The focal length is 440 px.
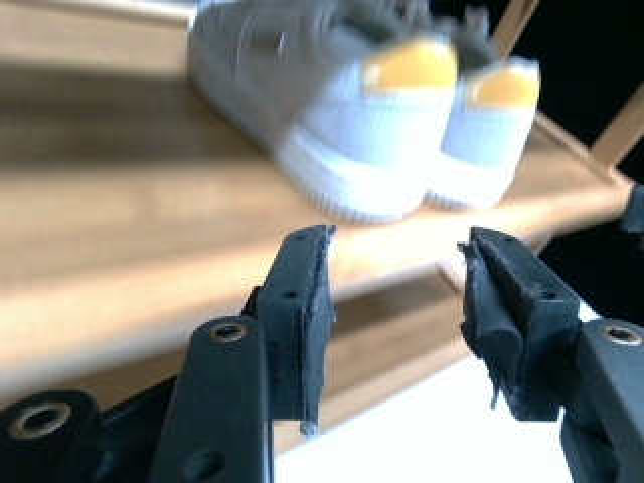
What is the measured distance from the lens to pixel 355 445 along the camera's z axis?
1.010ft

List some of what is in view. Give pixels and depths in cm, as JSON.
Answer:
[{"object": "shoes", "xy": [369, 111], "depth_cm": 16.2}]

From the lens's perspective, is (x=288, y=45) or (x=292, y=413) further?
(x=288, y=45)

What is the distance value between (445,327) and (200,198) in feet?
1.019

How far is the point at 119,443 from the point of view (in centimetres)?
6.5

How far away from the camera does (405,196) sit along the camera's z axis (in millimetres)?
187

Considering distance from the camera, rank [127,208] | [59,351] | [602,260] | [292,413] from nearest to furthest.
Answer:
1. [292,413]
2. [59,351]
3. [127,208]
4. [602,260]

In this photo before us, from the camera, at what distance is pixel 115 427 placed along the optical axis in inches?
2.60

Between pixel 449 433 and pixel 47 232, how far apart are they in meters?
0.311

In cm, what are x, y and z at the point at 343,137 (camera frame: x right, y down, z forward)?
(0.9, -4.0, 17.1)

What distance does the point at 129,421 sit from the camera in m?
0.067

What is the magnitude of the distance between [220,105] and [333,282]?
11.0cm

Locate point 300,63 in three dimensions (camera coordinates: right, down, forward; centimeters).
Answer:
(-0.8, -7.1, 17.4)

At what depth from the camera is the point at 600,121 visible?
928 millimetres

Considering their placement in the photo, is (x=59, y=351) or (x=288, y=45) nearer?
(x=59, y=351)

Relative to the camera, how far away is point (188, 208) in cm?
16.0

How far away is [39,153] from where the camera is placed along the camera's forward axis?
0.157 m
